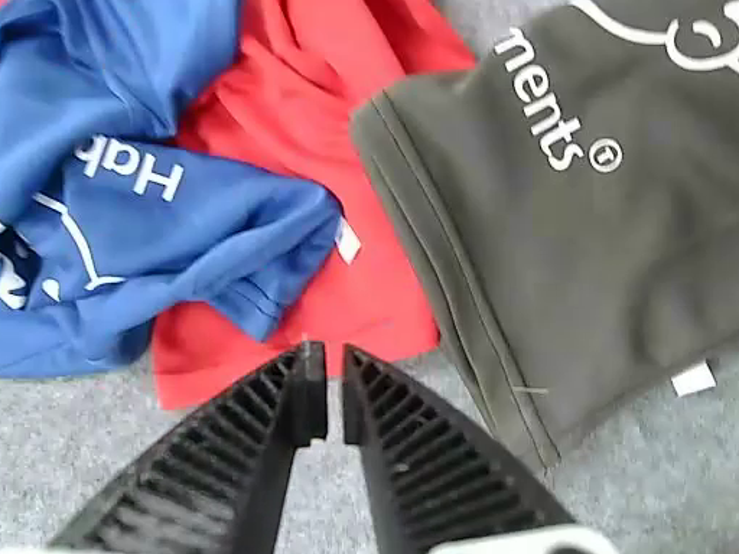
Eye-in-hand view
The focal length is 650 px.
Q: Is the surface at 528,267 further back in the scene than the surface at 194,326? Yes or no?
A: No
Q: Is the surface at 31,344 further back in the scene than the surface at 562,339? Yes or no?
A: Yes
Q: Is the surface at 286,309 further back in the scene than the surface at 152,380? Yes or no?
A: No
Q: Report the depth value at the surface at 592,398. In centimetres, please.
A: 25.3
